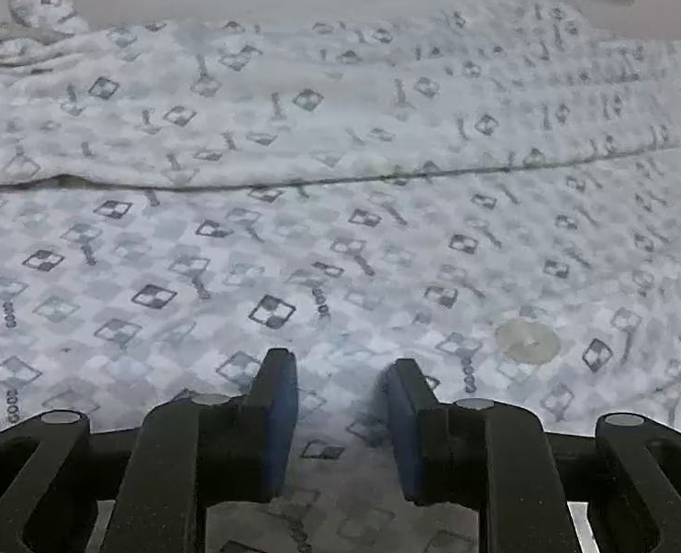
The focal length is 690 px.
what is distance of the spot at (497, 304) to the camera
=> 22.0 centimeters
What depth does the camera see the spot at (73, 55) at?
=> 26.6 centimeters
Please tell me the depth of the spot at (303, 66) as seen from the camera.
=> 29.7 centimeters
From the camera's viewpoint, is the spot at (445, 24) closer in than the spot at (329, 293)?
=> No
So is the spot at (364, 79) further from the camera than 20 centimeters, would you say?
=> Yes
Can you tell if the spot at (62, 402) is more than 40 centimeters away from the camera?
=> No
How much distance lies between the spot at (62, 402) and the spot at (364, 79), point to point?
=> 20.3 centimeters
